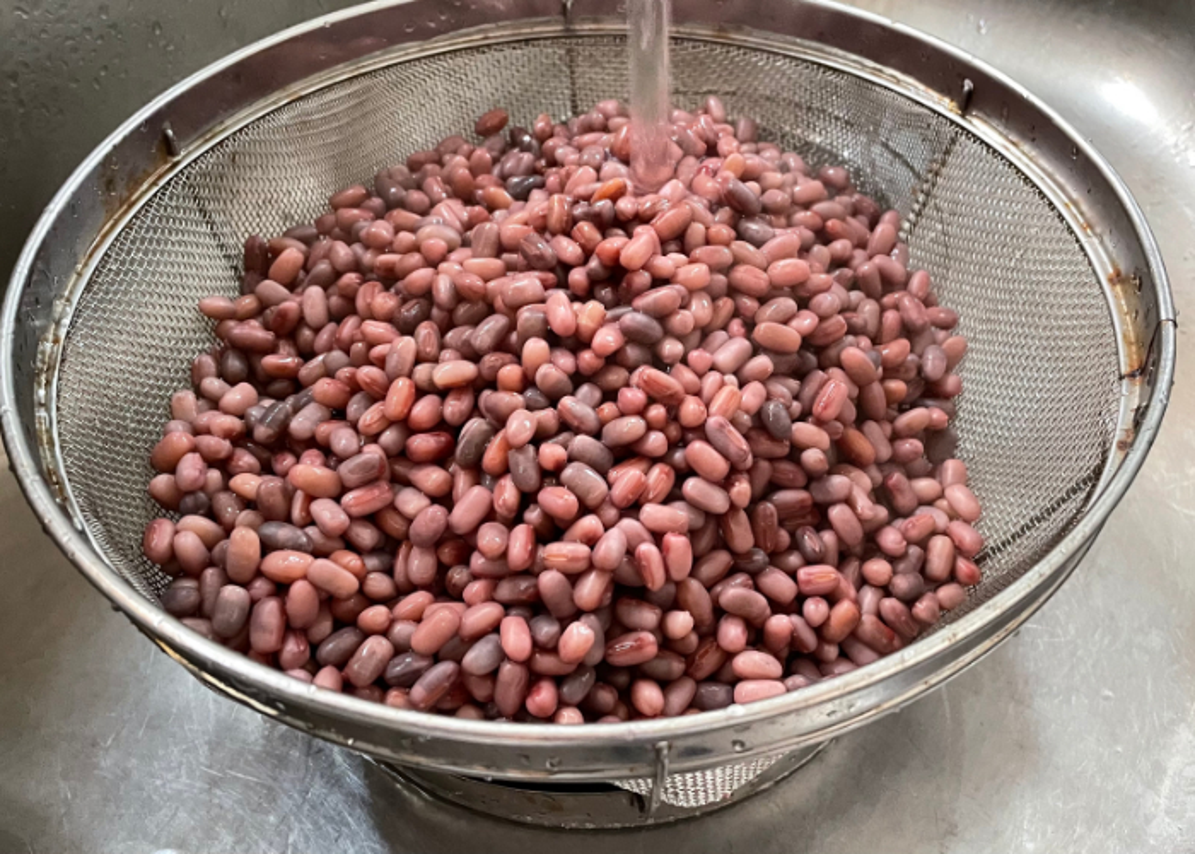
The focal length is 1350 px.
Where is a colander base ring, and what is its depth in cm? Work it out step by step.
Pixel: (584, 796)
Edges: (376, 766), (830, 742)
Apparent size = sqrt((830 - 376)^2 + (766 - 742)^2) = 455 px
True size ≈ 10.5 cm
Distance = focal length * true size / apparent size = 1350 * 10.5 / 455 = 31.2 cm
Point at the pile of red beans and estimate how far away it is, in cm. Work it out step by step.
Pixel: (574, 434)
Edges: (157, 468), (956, 393)
Apparent size = sqrt((956 - 157)^2 + (468 - 393)^2) = 803 px
True size ≈ 18.4 cm
Distance = focal length * true size / apparent size = 1350 * 18.4 / 803 = 30.9 cm
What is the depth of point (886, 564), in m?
0.31
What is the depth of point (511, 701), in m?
0.28
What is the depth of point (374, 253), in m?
0.35
